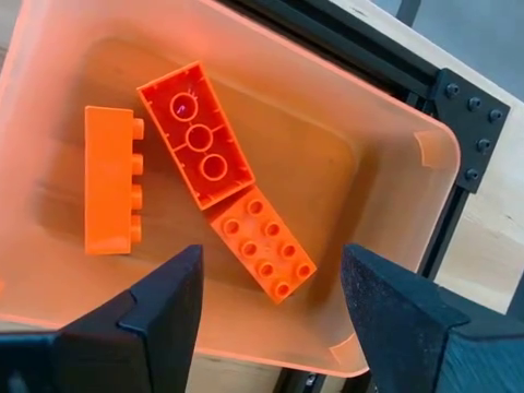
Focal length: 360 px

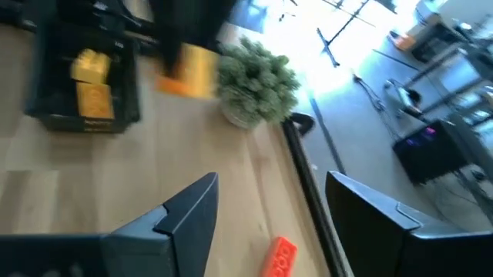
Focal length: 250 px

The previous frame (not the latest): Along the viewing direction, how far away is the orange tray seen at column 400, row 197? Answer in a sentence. Along the camera's viewing axis, the orange tray seen at column 400, row 197 is 19.6 centimetres out.
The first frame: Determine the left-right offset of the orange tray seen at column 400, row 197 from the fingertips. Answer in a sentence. Seen from the wrist camera, the orange tray seen at column 400, row 197 is offset from the fingertips by 7.7 centimetres right.
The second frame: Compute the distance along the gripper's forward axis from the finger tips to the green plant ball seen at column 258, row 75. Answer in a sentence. The fingertips would draw level with the green plant ball seen at column 258, row 75 after a forward move of 28.2 centimetres.
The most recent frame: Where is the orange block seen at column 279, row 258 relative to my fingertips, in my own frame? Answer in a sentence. Measured from the fingertips in the gripper frame, the orange block seen at column 279, row 258 lies 2.8 centimetres right, 22.0 centimetres down and 16.8 centimetres forward.
